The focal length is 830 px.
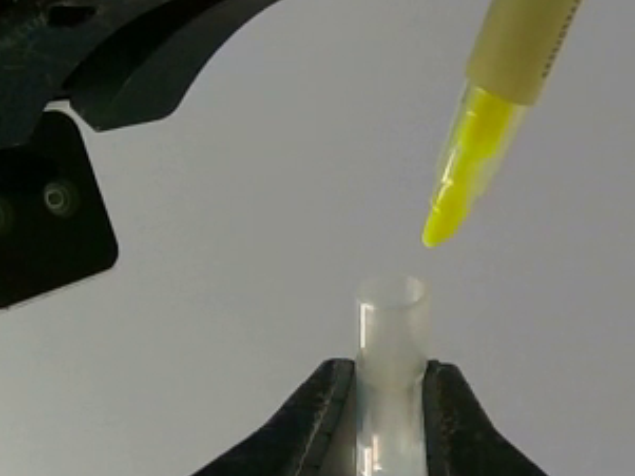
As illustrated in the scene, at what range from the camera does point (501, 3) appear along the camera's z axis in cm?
10.7

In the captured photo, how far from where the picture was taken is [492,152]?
115mm

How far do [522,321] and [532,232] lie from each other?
66mm

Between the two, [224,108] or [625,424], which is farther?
[224,108]

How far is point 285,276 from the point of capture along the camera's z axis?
2.023ft

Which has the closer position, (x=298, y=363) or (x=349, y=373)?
(x=349, y=373)

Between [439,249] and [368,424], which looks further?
[439,249]

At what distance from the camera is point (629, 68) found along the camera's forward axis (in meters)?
0.583

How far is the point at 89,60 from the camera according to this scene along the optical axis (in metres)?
0.165

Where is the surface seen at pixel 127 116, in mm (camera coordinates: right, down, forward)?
(-38, -25, 177)

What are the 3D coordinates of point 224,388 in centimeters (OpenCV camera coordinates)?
(-6.9, 11.5, 63.3)

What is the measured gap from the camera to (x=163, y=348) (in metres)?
0.655

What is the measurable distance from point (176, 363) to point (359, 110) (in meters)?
0.239

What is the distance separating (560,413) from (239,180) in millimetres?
297

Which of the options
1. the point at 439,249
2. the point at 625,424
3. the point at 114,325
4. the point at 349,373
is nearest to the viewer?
the point at 349,373

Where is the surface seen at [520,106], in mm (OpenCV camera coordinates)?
(28, -18, 111)

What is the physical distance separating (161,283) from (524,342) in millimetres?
282

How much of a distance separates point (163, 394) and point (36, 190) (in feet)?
1.557

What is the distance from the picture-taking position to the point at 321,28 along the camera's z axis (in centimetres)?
65.0

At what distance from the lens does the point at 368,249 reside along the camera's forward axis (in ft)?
1.985

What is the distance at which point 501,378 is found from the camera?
1.973 ft

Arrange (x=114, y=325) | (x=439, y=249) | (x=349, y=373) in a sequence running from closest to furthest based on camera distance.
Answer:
(x=349, y=373) < (x=439, y=249) < (x=114, y=325)

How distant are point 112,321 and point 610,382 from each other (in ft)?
1.264
